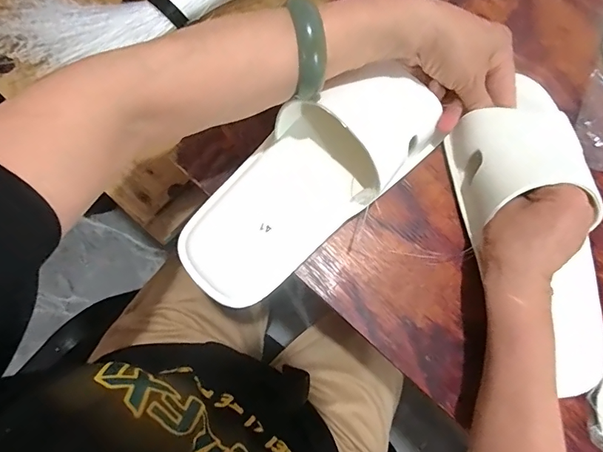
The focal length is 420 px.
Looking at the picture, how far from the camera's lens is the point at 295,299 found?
0.986 metres

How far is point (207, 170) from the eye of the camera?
376mm

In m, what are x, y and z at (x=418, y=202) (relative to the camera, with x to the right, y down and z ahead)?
(0.104, -0.021, 0.372)

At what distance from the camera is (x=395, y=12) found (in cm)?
28.2

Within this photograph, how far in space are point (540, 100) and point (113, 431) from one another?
1.319 feet

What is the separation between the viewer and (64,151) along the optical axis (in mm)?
228

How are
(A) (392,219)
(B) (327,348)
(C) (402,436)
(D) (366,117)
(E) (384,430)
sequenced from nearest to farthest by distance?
(D) (366,117)
(A) (392,219)
(E) (384,430)
(B) (327,348)
(C) (402,436)

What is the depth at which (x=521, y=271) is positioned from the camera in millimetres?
299

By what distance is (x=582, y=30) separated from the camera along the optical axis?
41.0 cm

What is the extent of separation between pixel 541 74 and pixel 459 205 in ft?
0.531

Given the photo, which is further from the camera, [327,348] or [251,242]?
[327,348]

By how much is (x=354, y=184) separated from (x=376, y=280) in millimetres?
84

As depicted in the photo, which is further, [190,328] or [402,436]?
[402,436]

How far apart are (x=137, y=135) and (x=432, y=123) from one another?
22.5 cm

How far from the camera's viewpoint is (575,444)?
331mm

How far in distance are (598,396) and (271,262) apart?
0.925 feet

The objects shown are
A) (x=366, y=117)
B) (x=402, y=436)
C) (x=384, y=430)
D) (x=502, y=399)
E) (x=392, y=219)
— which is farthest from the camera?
(x=402, y=436)

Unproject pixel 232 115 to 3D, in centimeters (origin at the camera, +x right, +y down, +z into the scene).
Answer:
(-4.7, -7.5, 29.0)

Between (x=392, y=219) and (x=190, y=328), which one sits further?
(x=190, y=328)

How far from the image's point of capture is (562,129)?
35.0cm

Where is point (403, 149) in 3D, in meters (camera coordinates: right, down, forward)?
(0.081, -0.061, 0.333)

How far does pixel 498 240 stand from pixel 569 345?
0.393ft

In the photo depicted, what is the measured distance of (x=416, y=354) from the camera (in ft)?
1.147
